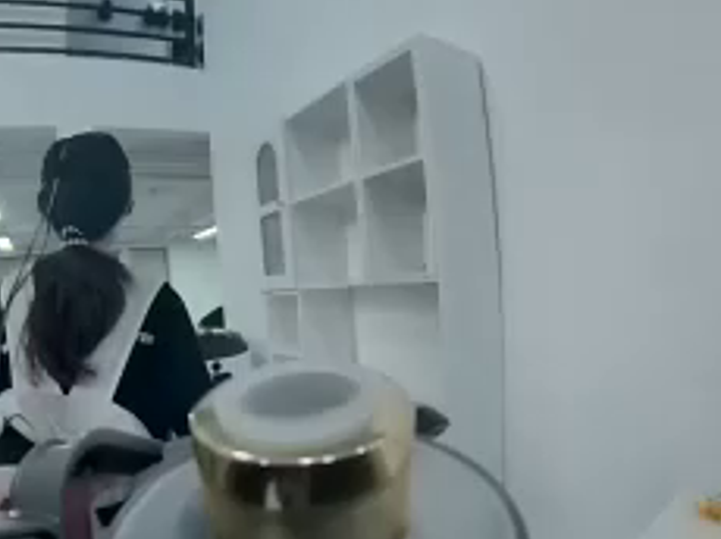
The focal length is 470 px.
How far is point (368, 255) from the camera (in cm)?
133.9
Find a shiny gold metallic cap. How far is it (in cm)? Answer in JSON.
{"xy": [305, 452], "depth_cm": 5.4}
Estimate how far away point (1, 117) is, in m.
2.214
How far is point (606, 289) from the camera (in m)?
1.006
